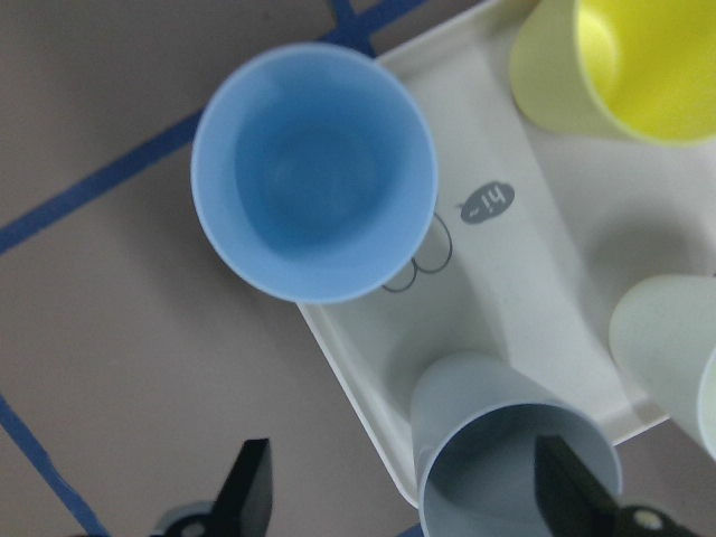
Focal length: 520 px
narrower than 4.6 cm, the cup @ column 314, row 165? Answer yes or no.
no
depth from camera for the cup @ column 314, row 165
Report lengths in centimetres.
Measured from the camera, the cup @ column 314, row 165 is 23.5 cm away.
